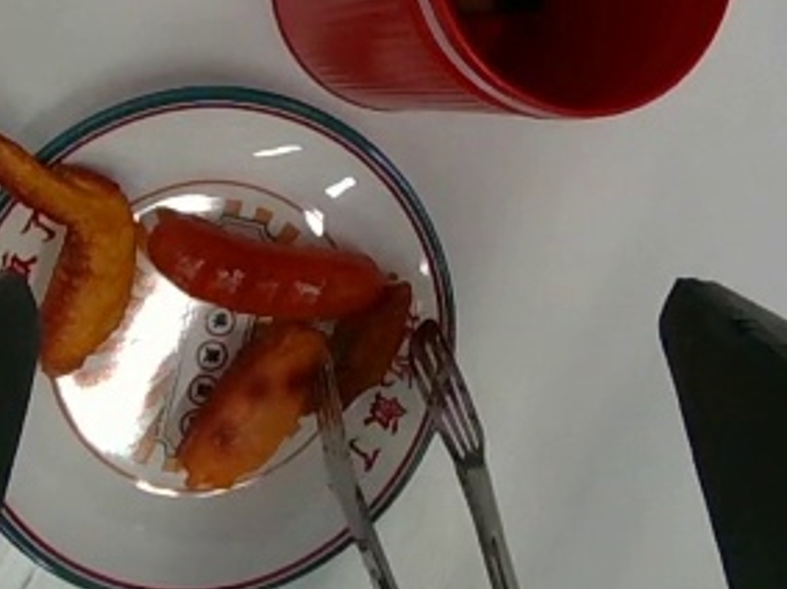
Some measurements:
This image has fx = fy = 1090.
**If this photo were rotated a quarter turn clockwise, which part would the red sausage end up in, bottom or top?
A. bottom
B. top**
B

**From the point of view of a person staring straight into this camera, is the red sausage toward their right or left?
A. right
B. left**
A

